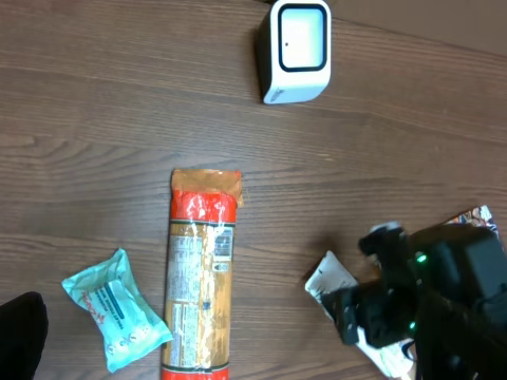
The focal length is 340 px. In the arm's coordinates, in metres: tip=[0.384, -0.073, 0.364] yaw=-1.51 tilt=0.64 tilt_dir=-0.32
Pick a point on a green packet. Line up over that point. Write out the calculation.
Green packet: pixel (101, 289)
Spot straight below the gripper: (146, 250)
Error right in the picture ≈ -0.051 m
Error up in the picture ≈ -0.044 m
Picture right, in the arm's axes = (cos(yaw), sin(yaw)) = (cos(-1.51), sin(-1.51)) = (0.061, -0.998)
Picture up, in the arm's axes = (-sin(yaw), cos(yaw)) = (0.998, 0.061)
Move = error right × picture right + error up × picture up = -0.051 × (0.061, -0.998) + (-0.044) × (0.998, 0.061) = (-0.047, 0.048) m
New position = tip + move = (0.384, -0.073) + (-0.047, 0.048) = (0.337, -0.025) m
Length of the move = √((-0.047)² + 0.048²) = 0.067 m
Already lined up (within 0.02 m)? 0.067 ≥ 0.02, so no
